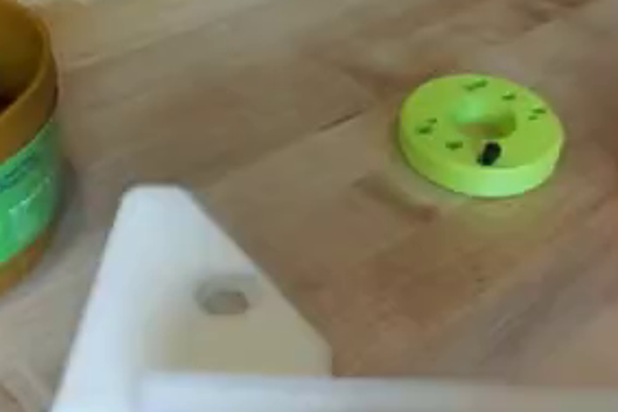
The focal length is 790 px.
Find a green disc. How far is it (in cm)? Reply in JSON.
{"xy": [479, 127], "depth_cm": 46.1}
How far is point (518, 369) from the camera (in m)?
0.341
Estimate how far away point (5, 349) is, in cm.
34.3
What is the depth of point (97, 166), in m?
0.438
